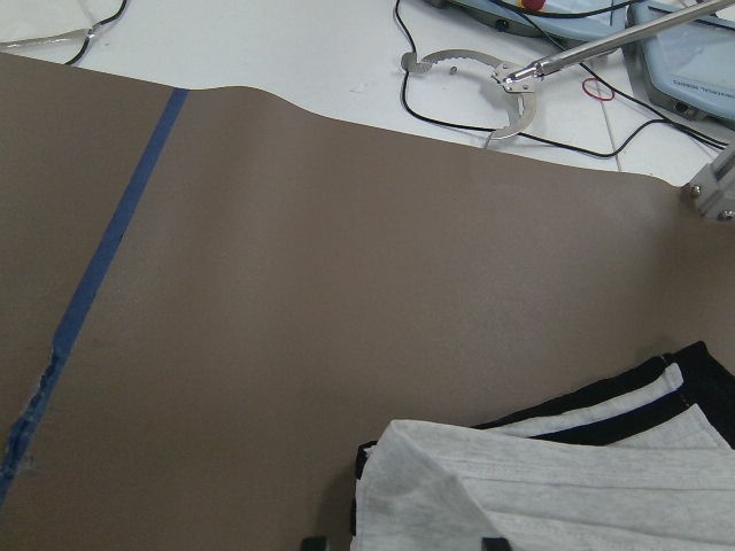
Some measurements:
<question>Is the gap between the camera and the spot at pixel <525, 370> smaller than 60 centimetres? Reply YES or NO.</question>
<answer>YES</answer>
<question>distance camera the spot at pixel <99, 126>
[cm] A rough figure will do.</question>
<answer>about 33 centimetres</answer>
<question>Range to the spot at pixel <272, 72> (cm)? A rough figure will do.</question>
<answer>about 56 centimetres</answer>
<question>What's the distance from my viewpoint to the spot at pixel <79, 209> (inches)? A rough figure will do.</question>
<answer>about 12 inches</answer>
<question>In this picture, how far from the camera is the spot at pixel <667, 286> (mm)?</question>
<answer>about 340 millimetres</answer>
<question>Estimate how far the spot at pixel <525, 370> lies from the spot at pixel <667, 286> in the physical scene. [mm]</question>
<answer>about 127 millimetres</answer>
